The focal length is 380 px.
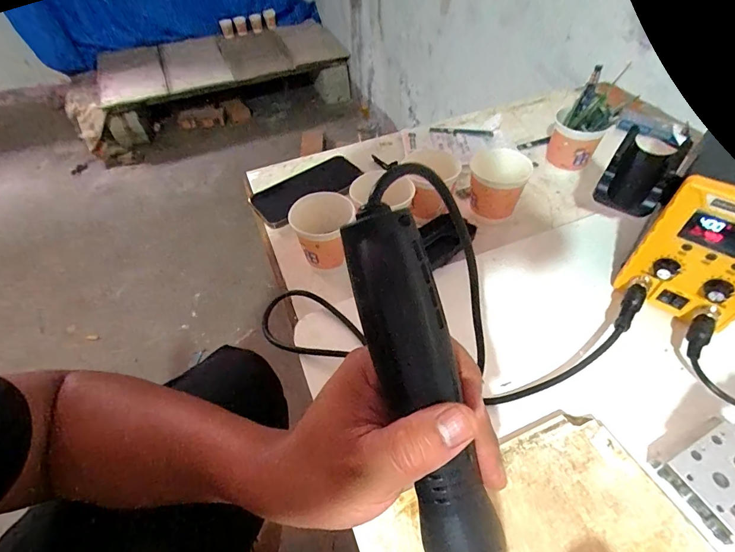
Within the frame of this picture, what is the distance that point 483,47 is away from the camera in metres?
1.076

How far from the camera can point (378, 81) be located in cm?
174.8

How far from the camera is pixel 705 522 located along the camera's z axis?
26.4 cm

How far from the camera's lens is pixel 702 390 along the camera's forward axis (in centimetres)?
33.0

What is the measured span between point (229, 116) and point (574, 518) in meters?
2.289

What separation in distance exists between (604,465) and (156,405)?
34.2 centimetres

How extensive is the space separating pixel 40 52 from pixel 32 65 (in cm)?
23.7

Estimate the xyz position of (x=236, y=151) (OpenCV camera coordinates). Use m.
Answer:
(-0.657, -0.622, 1.920)

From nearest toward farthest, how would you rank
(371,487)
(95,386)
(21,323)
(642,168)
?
(371,487)
(95,386)
(642,168)
(21,323)

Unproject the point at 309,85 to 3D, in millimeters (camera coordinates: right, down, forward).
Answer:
(-332, -1092, 2210)

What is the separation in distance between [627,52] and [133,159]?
1.846 metres

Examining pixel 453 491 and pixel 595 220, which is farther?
pixel 595 220

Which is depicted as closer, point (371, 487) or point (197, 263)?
point (371, 487)

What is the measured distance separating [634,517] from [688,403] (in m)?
0.120

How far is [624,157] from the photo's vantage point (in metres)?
0.365

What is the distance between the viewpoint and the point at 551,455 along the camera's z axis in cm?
29.3

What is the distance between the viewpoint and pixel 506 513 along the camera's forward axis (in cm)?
26.9

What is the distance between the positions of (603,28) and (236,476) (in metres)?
0.948

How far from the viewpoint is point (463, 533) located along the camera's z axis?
17.6cm

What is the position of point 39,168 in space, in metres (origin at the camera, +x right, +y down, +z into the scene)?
(-1.398, -0.457, 1.635)

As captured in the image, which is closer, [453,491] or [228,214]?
[453,491]

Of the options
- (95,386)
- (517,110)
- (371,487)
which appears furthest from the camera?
(517,110)

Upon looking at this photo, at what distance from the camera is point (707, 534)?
0.855ft
